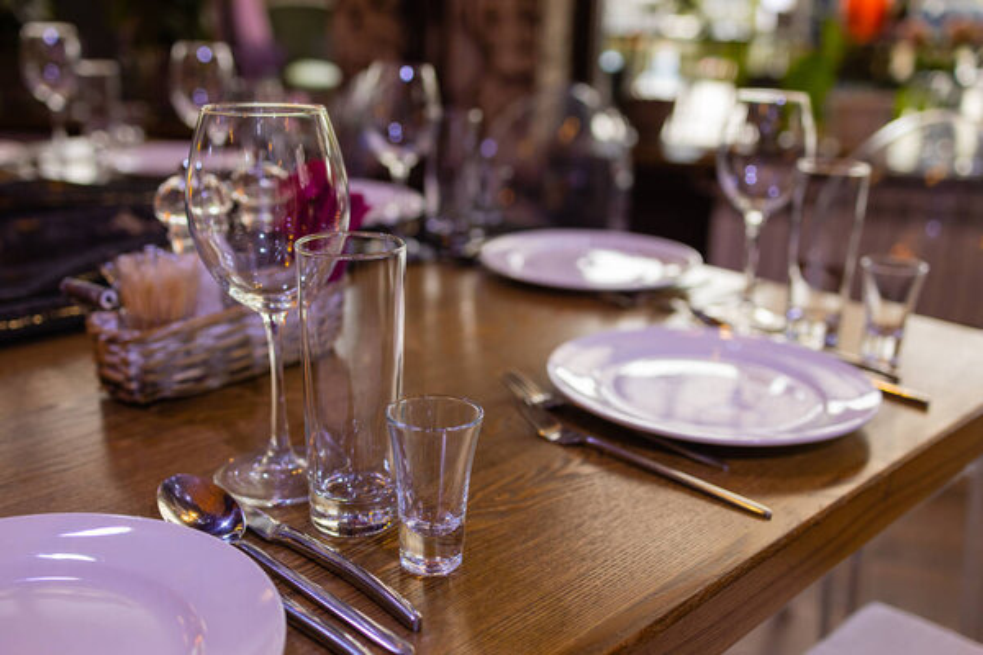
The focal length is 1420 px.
Q: Not the length, the width: how wide is the wine glass at column 258, row 244? Measure in centimeters.
A: 8.7 cm.
Q: Say the depth of the wine glass at column 258, row 244. Measure in centimeters.
A: 81.5 cm.
Q: How long do you think the wine glass at column 258, row 244 is? Measure in centimeters.
A: 22.9 cm.
